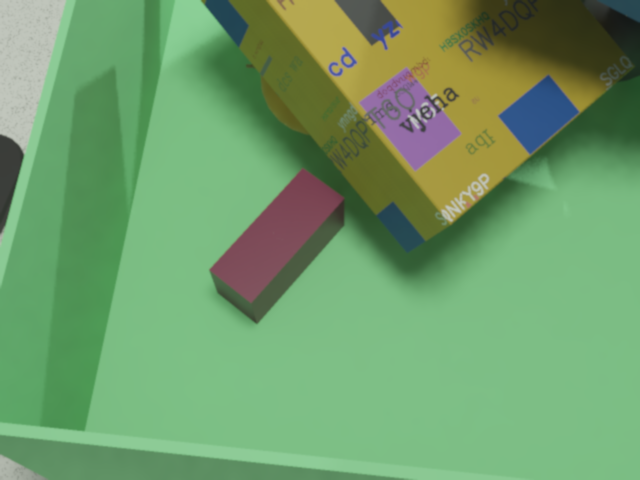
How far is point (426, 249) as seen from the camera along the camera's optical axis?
585 mm

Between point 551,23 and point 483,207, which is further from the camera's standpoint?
point 483,207

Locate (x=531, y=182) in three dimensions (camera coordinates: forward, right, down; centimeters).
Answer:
(60.2, 13.9, -3.8)

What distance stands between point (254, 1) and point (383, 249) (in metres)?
0.182

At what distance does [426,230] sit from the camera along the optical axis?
0.496m

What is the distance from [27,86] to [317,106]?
0.250 m

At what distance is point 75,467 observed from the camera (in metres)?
0.444

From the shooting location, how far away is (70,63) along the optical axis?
46.3cm

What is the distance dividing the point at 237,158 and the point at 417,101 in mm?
168

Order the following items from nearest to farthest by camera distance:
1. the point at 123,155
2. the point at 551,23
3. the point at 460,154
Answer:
1. the point at 460,154
2. the point at 551,23
3. the point at 123,155

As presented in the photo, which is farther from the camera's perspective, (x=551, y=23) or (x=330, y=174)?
(x=330, y=174)

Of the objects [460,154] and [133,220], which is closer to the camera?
[460,154]

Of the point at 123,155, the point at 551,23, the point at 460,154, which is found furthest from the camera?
the point at 123,155

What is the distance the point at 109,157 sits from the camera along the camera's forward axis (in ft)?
1.781

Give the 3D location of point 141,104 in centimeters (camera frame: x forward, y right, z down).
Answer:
(60.2, -11.7, -8.9)

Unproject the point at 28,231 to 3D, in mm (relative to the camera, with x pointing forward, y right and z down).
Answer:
(428, -136, -4)

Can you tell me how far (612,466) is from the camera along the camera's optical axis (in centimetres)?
52.9

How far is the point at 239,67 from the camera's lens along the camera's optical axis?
642mm

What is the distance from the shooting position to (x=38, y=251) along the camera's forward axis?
0.443 metres

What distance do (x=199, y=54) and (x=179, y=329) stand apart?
203 millimetres

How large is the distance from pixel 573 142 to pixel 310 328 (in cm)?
21.8

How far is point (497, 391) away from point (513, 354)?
0.025 metres

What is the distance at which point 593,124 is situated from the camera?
61.8 centimetres
